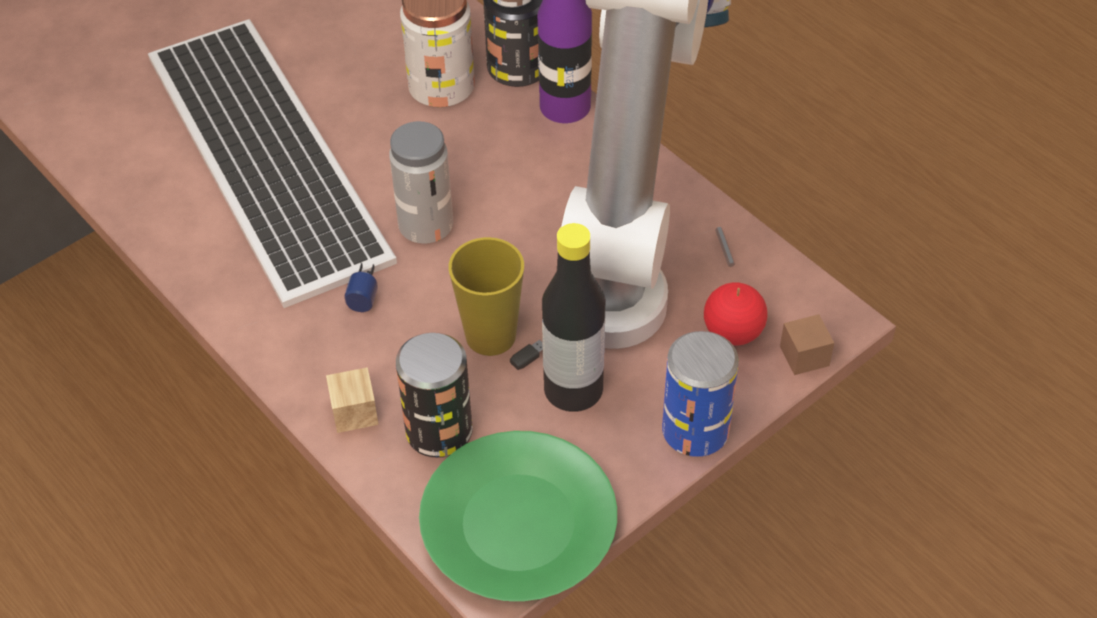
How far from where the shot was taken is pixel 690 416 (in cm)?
149.7

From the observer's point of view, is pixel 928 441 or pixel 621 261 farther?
pixel 928 441

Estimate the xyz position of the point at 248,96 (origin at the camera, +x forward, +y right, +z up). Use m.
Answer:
(1.853, -0.348, 0.247)

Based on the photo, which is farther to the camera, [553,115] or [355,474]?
[553,115]

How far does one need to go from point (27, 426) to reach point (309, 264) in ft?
3.273

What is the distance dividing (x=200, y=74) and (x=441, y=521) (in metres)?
0.683

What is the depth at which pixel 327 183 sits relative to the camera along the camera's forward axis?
5.788 feet

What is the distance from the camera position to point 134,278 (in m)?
2.670

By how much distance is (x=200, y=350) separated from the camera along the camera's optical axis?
2.574 m

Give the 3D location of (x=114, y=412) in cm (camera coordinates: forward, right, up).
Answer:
(249.8, -68.0, -16.3)

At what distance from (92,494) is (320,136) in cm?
86.9

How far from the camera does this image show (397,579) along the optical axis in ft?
7.570

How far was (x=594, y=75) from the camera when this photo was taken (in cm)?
296.7

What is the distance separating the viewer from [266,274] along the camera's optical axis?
1.692 metres

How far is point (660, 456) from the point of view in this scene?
155.3 cm

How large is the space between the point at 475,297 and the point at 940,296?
1298 mm

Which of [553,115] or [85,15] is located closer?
[553,115]
